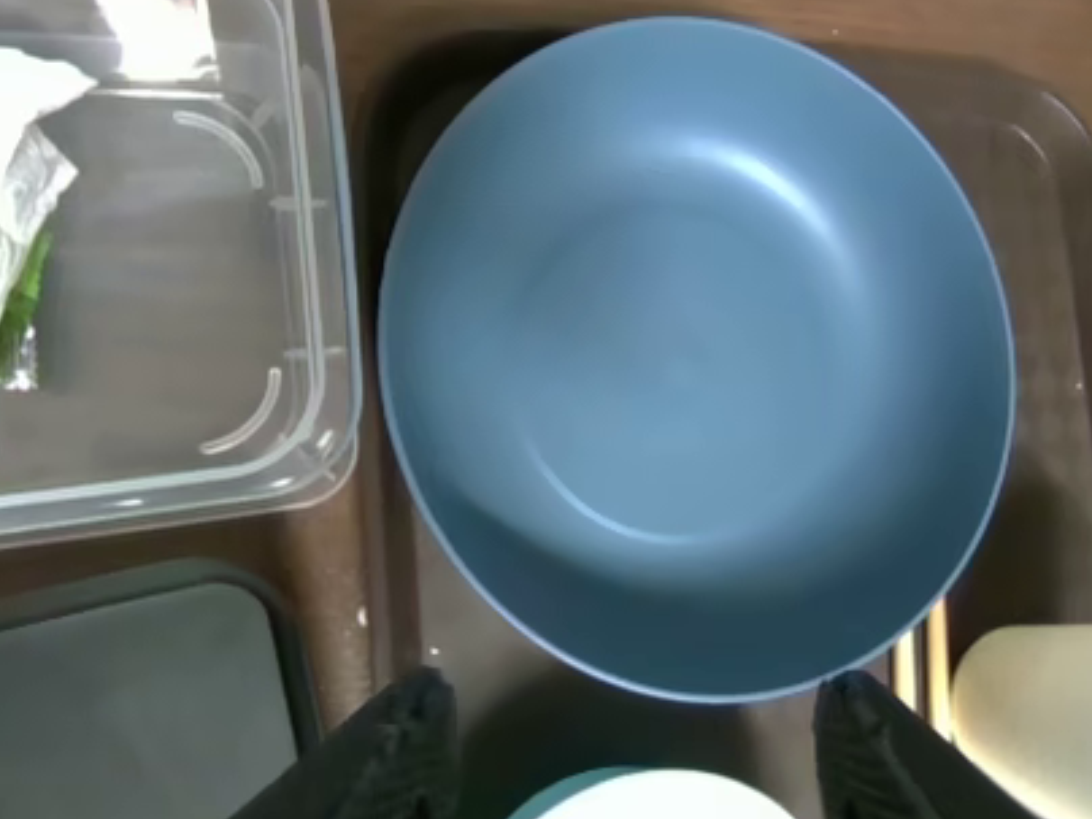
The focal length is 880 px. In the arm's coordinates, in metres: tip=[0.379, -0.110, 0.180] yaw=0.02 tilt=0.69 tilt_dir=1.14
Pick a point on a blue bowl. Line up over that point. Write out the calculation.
Blue bowl: pixel (696, 328)
Where the gripper would land: (424, 603)
Offset right in the image: about 0.088 m
Offset up in the image: about 0.093 m
Image right, in the arm's axes = (cos(yaw), sin(yaw)) = (cos(0.02), sin(0.02)) = (1.000, 0.020)
Image up, in the arm's axes = (-sin(yaw), cos(yaw)) = (-0.020, 1.000)
Move = offset right * image right + offset up * image up = 0.088 * (1.000, 0.020) + 0.093 * (-0.020, 1.000) = (0.086, 0.095) m
New position = tip + move = (0.379, -0.110) + (0.086, 0.095) = (0.465, -0.015) m
Distance to move = sqrt(0.086^2 + 0.095^2) = 0.128 m
Already lined up (within 0.02 m)? 0.128 >= 0.02, so no
